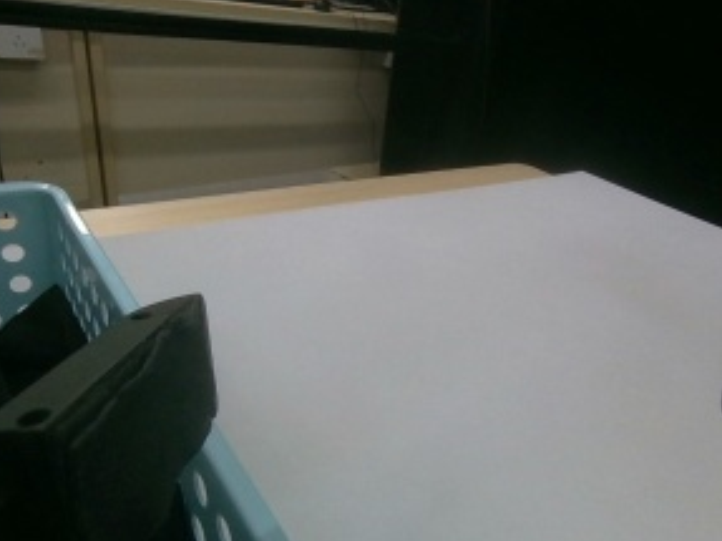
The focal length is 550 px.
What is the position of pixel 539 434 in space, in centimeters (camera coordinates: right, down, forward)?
(9.1, 8.3, 27.0)

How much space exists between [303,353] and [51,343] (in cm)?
12.0

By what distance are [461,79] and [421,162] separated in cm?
26.8

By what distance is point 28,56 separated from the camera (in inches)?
48.43

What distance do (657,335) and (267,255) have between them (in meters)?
0.285

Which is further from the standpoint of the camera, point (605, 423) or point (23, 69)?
point (23, 69)

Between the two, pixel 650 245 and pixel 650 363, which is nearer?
pixel 650 363

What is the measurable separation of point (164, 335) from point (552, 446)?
0.233 m

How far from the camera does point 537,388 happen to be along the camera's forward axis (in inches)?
11.89

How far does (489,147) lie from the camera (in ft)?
4.918

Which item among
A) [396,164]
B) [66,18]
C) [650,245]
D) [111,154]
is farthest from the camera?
[396,164]

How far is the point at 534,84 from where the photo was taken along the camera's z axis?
1.311m

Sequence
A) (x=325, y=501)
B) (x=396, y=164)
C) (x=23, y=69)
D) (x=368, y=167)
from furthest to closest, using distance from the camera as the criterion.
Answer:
(x=368, y=167), (x=396, y=164), (x=23, y=69), (x=325, y=501)

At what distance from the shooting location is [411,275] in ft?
1.333

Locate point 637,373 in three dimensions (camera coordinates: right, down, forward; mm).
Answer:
(172, 64, 323)

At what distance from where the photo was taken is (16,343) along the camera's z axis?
24.9 centimetres

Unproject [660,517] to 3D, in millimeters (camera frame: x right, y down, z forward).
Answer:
(134, 110, 229)

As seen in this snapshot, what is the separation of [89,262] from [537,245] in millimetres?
376

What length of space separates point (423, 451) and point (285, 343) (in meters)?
0.105

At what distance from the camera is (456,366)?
1.030 ft

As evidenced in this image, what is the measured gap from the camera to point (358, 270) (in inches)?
15.84

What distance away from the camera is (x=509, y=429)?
27.1 centimetres

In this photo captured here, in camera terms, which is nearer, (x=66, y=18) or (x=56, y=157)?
(x=66, y=18)
